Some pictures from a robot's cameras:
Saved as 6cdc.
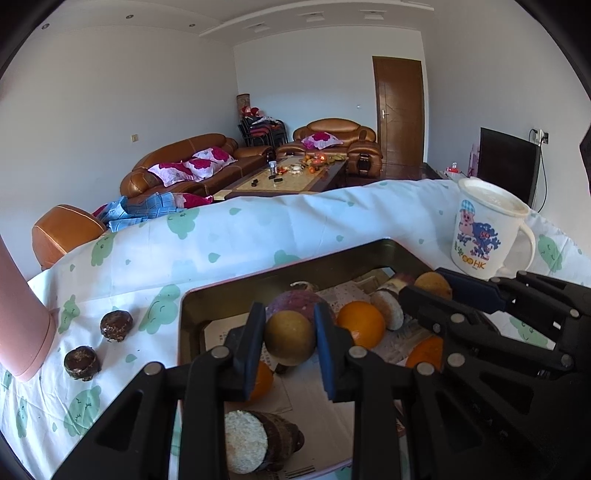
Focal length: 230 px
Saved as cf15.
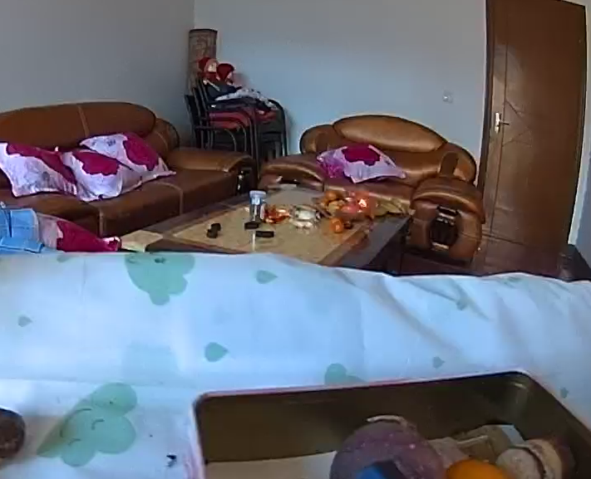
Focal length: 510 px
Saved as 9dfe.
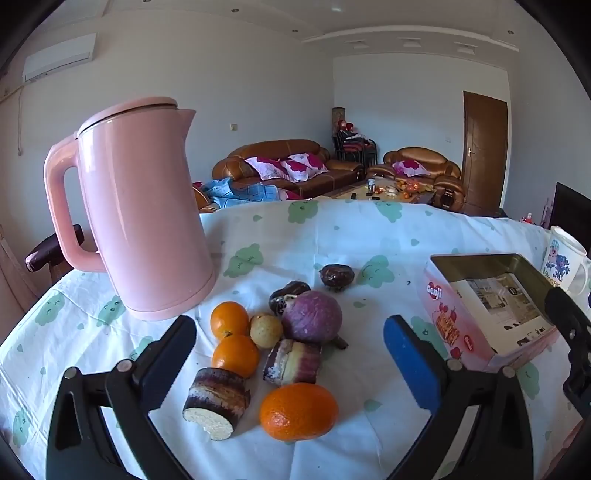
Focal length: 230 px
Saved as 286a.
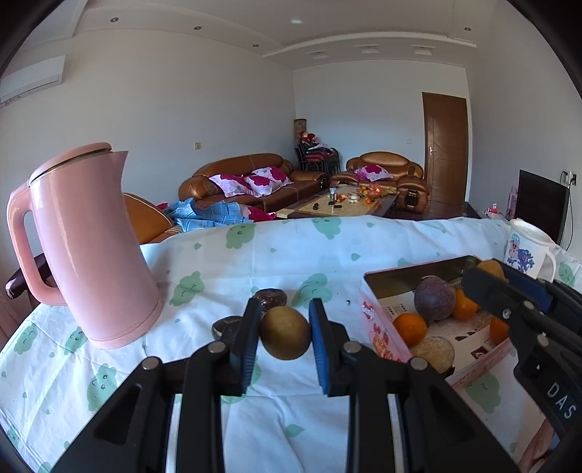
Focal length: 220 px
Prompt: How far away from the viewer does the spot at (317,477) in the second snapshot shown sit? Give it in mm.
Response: Its depth is about 233 mm.

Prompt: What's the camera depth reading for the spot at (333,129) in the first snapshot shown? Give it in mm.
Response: Depth: 3250 mm.

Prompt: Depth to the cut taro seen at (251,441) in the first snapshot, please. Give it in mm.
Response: 79 mm.

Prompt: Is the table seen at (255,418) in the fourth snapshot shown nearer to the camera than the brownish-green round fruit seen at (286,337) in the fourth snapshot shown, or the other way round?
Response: the brownish-green round fruit

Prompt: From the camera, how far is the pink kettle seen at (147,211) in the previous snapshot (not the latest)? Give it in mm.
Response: Approximately 183 mm.

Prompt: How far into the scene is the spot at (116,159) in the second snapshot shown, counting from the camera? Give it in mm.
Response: Looks like 2763 mm.

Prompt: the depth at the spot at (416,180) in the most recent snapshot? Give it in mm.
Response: That's 2838 mm.

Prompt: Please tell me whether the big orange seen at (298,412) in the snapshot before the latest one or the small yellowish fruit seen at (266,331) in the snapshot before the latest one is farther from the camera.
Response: I think the small yellowish fruit.

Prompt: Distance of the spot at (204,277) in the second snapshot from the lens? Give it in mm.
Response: Its depth is about 316 mm.

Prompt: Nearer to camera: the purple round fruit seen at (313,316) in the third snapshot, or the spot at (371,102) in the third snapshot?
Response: It's the purple round fruit seen at (313,316) in the third snapshot.

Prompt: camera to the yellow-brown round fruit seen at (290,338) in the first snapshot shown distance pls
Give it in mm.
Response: Estimated at 100 mm.

